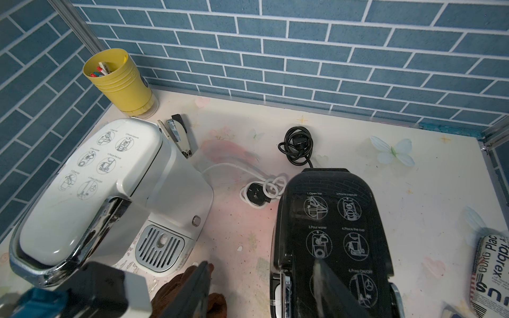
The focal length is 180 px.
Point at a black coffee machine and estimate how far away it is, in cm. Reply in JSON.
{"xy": [329, 235], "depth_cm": 16.5}
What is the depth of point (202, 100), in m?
0.616
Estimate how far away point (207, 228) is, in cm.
41.7
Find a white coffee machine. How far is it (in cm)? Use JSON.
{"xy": [128, 179], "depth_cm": 22.0}
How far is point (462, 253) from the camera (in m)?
0.364
